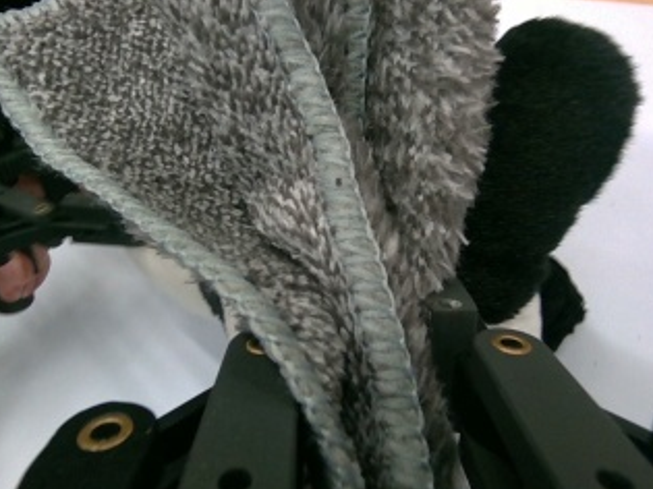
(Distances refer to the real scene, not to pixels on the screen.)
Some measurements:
Say how far pixel (357, 102) is from pixel (384, 342).

4.5 centimeters

please estimate depth for pixel (96, 307)

34.2 centimeters

Does pixel (357, 102) sit beyond the 6.5 centimeters mark from the camera?

yep

Pixel (185, 220) — depth?

8.6 centimeters

What depth does the camera see pixel (384, 342) at?

7.2 centimeters

closer one? pixel (351, 25) / pixel (195, 349)

pixel (351, 25)

